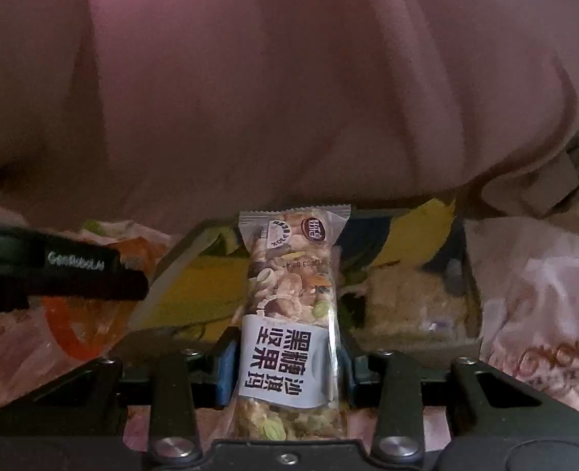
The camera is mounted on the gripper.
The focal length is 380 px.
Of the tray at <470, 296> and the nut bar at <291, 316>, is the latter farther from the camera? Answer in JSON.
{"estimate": false}
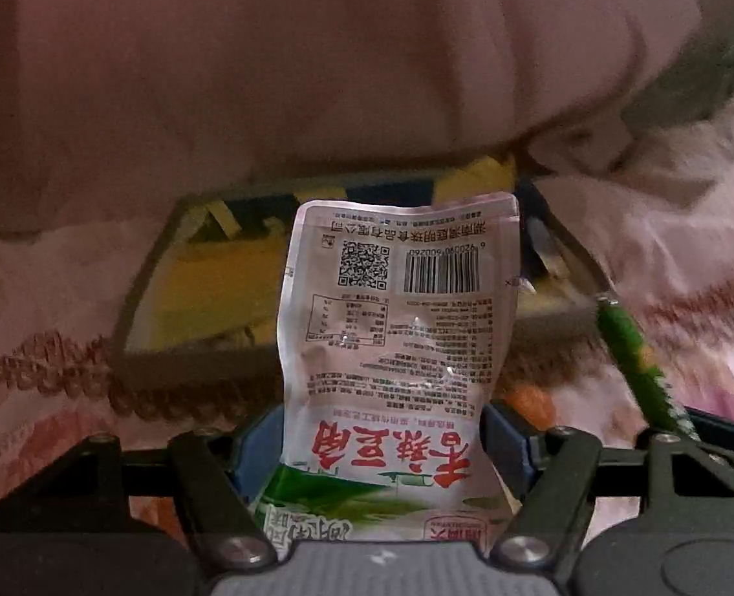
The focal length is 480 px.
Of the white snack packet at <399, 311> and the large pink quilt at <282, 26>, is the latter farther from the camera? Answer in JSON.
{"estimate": true}
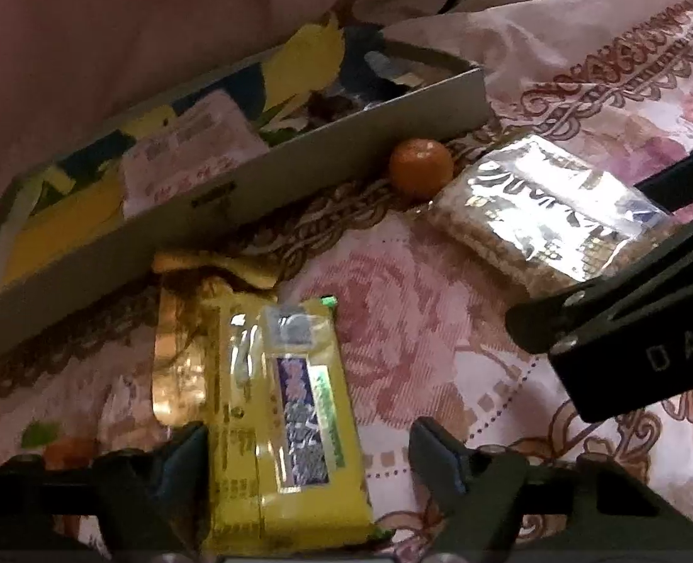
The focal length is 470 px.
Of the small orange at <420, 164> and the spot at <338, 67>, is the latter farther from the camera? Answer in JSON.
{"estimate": true}
